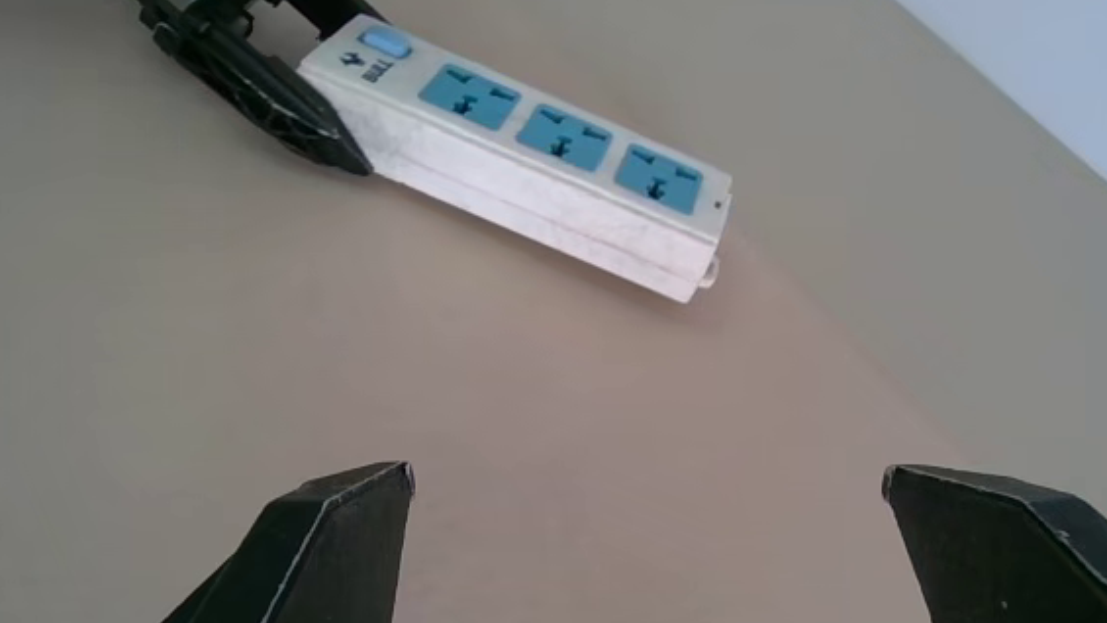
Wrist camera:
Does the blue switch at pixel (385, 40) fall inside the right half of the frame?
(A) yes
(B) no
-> B
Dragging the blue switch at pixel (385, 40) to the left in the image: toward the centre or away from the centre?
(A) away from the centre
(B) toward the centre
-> A
